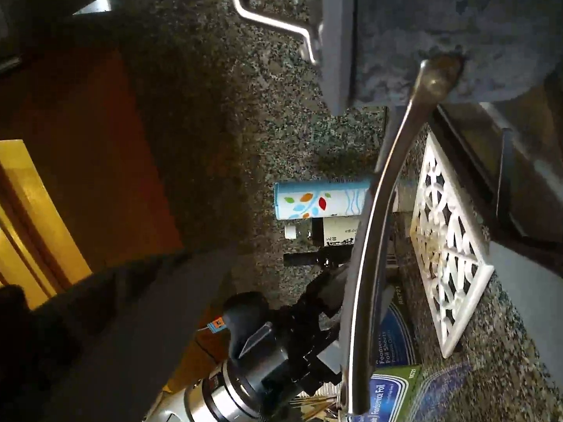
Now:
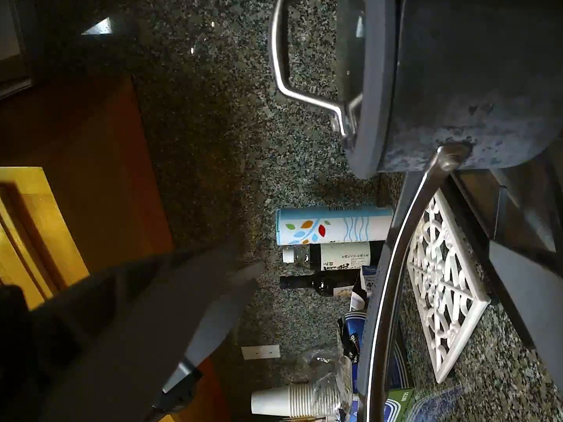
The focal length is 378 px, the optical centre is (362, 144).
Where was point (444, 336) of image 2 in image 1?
[449, 307]
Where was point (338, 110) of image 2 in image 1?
[306, 33]
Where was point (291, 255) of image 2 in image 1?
[293, 231]
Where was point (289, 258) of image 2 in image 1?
[292, 234]
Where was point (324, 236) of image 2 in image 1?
[324, 209]
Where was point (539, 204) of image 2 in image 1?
[551, 150]
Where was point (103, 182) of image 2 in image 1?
[92, 158]
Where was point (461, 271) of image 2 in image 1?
[465, 234]
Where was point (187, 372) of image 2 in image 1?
hidden
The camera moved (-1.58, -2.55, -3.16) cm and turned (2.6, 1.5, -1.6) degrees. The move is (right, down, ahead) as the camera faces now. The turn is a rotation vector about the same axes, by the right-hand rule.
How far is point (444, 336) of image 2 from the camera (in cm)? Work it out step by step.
Match in image 1: (449, 307)
Lens distortion: too large to triangulate
Depth by eye ≈ 39.2 cm
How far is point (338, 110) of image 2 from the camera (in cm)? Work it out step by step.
Match in image 1: (306, 33)
Lens distortion: small
Corrected for the turn = (306, 33) rotated by (-2.6, -1.5, 1.6) degrees = (299, 49)
Parallax in y = 49 - 110 = -61 px
Pixels from centre = 49 - 144 = -95 px
Depth = (focal length * move down - pixels from centre * move ahead) / parallax = (378 * (-2.55) - (-95) * (-3.16)) / (-61) = (-963.9 - 300.2) / (-61) = -1264.1 / (-61) = 20.7 cm
